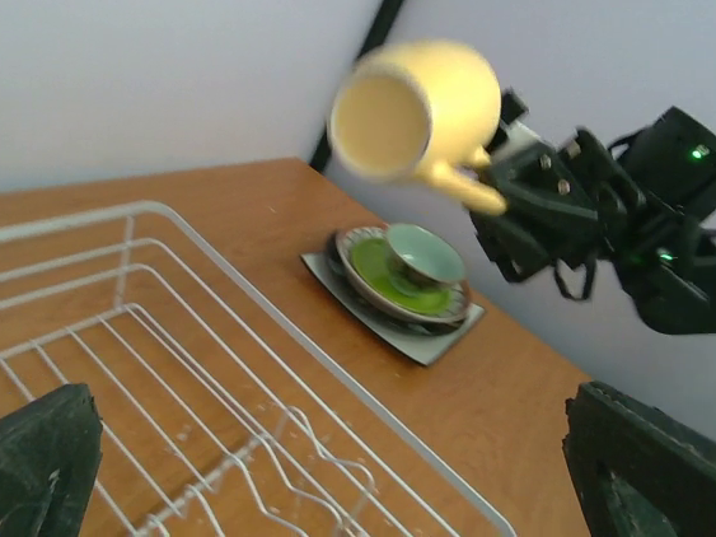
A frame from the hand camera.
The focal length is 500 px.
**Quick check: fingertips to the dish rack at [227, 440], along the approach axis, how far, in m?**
0.24 m along the approach axis.

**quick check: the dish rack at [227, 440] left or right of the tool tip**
The dish rack at [227, 440]? left.

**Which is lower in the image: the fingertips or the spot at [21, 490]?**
In the image, the spot at [21, 490] appears lower than the fingertips.

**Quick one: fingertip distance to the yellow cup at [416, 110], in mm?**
The fingertips are 169 mm from the yellow cup at [416, 110].

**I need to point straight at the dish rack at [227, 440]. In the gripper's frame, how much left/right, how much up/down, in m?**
Aligning the claw with the dish rack at [227, 440] in the gripper's own frame takes 0.09 m to the left and 0.27 m down.

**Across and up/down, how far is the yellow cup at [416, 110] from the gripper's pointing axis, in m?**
The sideways and vertical offset from the gripper's axis to the yellow cup at [416, 110] is 0.04 m to the right and 0.03 m up.

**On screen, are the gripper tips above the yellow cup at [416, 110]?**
No.

